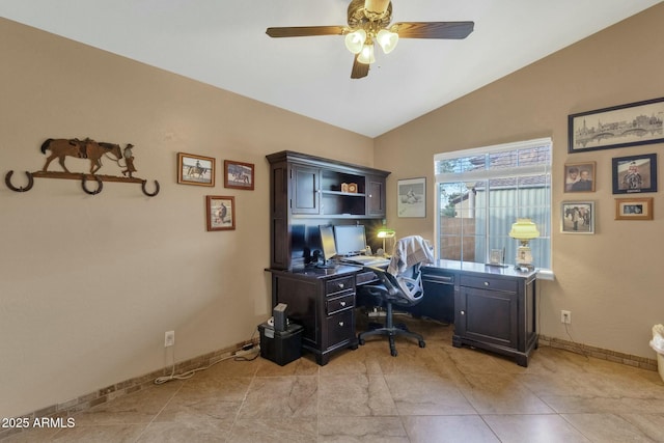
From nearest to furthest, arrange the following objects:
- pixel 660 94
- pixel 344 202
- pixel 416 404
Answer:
pixel 416 404, pixel 660 94, pixel 344 202

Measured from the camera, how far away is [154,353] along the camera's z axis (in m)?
2.40

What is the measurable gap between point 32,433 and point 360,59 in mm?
3190

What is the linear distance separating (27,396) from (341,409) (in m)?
2.07

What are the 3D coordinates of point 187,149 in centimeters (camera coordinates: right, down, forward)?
(-129, -64, 258)

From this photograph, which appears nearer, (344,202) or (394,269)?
(394,269)

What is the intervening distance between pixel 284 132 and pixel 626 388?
3.83 metres

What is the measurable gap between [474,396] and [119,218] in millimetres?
3018

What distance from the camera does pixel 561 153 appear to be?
299cm

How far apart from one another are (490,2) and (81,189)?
131 inches

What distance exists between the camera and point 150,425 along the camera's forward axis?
6.24 feet

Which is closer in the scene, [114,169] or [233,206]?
[114,169]

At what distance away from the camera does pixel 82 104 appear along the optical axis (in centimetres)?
207

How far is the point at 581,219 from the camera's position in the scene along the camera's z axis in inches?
113

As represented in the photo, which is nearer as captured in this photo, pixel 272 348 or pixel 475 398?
pixel 475 398

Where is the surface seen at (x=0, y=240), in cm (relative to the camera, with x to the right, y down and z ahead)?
(-206, 12, 181)

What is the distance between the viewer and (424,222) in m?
3.96

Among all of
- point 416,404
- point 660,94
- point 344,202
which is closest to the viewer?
point 416,404

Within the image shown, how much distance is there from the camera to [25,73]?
6.17 ft

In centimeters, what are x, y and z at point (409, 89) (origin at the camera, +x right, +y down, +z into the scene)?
(87, -148, 327)

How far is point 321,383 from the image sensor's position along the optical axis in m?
2.39

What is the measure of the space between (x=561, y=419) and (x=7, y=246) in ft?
12.3

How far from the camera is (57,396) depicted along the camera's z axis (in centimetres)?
199
